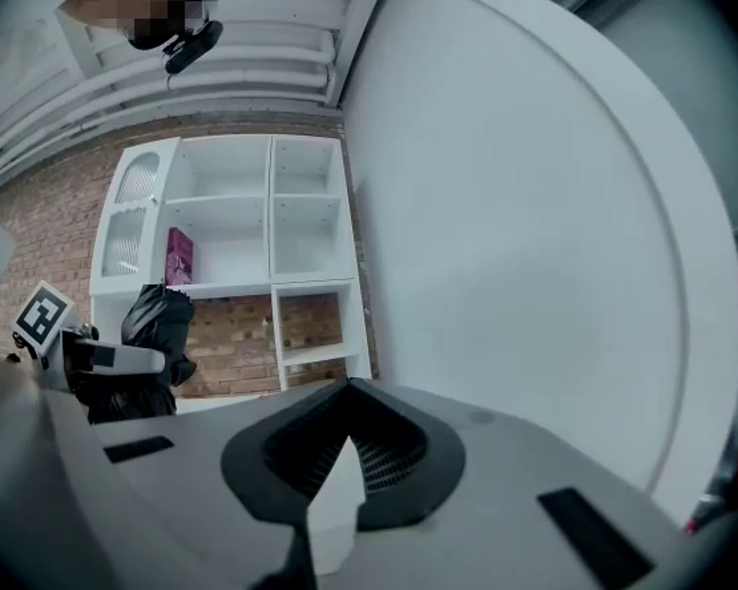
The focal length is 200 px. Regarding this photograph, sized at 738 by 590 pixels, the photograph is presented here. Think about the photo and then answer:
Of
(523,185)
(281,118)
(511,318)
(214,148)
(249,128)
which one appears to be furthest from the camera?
(281,118)

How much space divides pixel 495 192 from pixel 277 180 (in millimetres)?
981

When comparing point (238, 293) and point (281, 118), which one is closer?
point (238, 293)

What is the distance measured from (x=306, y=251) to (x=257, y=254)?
0.745ft

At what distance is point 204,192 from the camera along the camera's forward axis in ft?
2.392

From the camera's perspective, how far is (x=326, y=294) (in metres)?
0.991

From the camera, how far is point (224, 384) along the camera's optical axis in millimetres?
749

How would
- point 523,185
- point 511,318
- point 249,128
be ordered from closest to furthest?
point 523,185, point 511,318, point 249,128

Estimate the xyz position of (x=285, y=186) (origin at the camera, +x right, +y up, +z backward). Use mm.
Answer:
(-425, 558, -896)

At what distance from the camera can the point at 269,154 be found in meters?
0.646

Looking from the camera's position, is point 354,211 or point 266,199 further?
point 354,211

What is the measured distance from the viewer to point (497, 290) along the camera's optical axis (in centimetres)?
42.5

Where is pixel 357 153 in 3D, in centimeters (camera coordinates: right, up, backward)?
(-5.9, 85.9, -105.7)

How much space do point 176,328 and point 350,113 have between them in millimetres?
1600

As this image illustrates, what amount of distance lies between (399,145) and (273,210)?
0.562 m

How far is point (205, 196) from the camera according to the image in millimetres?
732

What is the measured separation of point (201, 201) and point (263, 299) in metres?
0.503

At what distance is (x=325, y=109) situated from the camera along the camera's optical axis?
117.8 centimetres

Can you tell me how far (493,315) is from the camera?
441 mm

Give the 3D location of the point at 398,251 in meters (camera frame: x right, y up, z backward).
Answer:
(0.120, 0.174, -0.801)

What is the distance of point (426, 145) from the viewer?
0.562 m

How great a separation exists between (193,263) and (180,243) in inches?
5.19

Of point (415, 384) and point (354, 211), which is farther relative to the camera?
point (354, 211)
